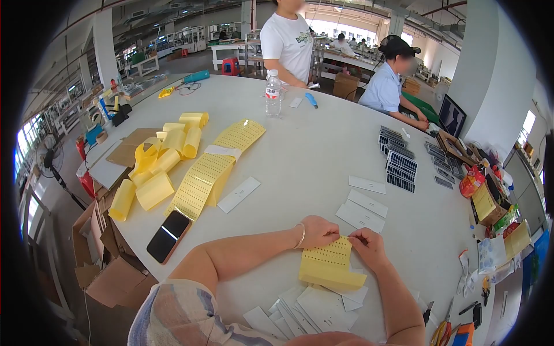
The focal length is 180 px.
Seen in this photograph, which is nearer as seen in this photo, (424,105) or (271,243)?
(271,243)

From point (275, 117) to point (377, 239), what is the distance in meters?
0.65

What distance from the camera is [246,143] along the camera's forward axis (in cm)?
60.1

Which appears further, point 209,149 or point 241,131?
point 241,131

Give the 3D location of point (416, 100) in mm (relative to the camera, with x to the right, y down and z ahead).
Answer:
(1280, -725, 1296)

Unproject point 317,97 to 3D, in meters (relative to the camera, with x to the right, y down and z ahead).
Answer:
(0.185, -0.463, 0.998)

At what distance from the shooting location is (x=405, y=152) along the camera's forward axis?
0.62 m

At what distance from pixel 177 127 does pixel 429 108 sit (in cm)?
197.8

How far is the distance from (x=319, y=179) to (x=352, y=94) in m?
2.81

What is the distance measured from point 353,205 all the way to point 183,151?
578 millimetres

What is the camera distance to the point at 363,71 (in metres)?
3.34

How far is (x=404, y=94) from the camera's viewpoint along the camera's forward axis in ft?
4.41

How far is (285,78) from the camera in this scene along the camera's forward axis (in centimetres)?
105.6

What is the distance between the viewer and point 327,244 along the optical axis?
15.09 inches

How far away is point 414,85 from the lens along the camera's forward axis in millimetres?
2172

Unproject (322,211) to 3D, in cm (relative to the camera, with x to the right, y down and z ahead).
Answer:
(9.4, 10.1, 46.0)

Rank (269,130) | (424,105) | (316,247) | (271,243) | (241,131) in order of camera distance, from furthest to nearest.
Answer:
1. (424,105)
2. (269,130)
3. (241,131)
4. (316,247)
5. (271,243)

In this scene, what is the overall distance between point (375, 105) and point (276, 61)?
0.71 meters

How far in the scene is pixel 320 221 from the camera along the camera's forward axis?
1.233 ft

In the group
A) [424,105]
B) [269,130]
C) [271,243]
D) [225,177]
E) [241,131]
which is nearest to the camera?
[271,243]

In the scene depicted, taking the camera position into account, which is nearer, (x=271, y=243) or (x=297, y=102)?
(x=271, y=243)

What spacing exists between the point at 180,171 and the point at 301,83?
949mm

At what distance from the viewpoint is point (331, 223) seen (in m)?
0.38
